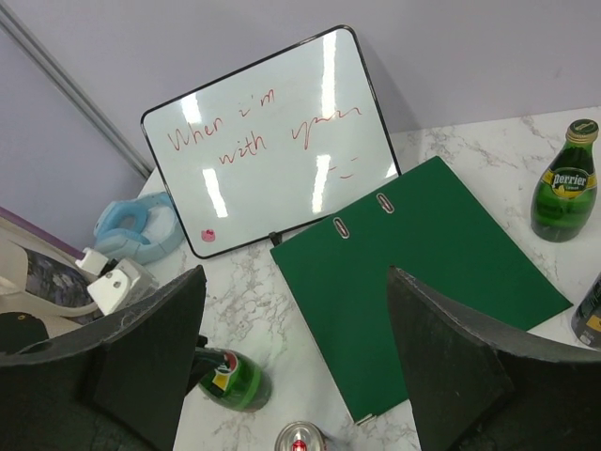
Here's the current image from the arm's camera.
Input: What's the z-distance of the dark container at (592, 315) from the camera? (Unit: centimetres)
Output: 38.5 centimetres
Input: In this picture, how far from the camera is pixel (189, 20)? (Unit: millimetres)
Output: 665 millimetres
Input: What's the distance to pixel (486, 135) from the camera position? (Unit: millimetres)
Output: 681 millimetres
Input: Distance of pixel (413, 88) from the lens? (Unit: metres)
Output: 0.684 metres
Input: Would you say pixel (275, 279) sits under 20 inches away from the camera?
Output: no
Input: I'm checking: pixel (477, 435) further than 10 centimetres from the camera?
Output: no
